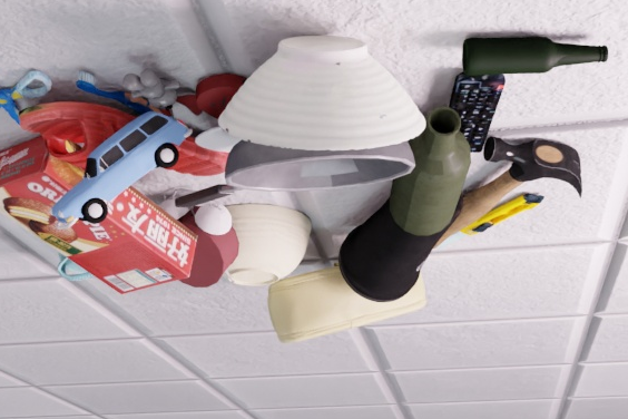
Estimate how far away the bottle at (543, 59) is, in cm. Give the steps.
Edge pixels: (462, 57), (607, 52)
True size across the line of sight ≈ 12.6 cm
Apparent size = √((607 − 462)² + (57 − 52)²) = 145 px
Focal length ≈ 1020 px
Distance from the camera = focal length × true size / apparent size = 1020 × 12.6 / 145 = 88.6 cm
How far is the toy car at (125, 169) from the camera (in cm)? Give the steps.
Edge pixels: (54, 218), (179, 121)
True size across the line of sight ≈ 14.8 cm
Apparent size = √((179 − 54)² + (218 − 121)²) = 158 px
Distance from the camera = focal length × true size / apparent size = 1020 × 14.8 / 158 = 95.5 cm
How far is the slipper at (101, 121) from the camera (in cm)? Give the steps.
Edge pixels: (39, 135), (225, 153)
True size across the line of sight ≈ 19.0 cm
Apparent size = √((225 − 39)² + (153 − 135)²) = 187 px
Distance from the camera = focal length × true size / apparent size = 1020 × 19.0 / 187 = 103.6 cm
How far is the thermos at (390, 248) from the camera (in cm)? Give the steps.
Edge pixels: (391, 200), (345, 281)
True size across the line of sight ≈ 11.1 cm
Apparent size = √((391 − 345)² + (281 − 200)²) = 93 px
Distance from the camera = focal length × true size / apparent size = 1020 × 11.1 / 93 = 121.7 cm
